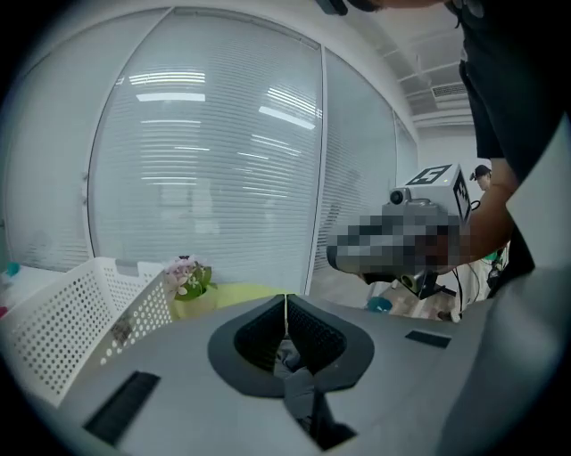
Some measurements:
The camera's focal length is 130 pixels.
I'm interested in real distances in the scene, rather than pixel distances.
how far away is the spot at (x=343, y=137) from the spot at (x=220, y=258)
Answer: 99.3 centimetres
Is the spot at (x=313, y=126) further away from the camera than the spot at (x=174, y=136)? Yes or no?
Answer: Yes
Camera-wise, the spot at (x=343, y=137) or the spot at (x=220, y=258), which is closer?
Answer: The spot at (x=220, y=258)
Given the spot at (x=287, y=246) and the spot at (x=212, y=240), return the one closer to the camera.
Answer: The spot at (x=212, y=240)
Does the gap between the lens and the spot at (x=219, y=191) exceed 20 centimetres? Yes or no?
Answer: Yes
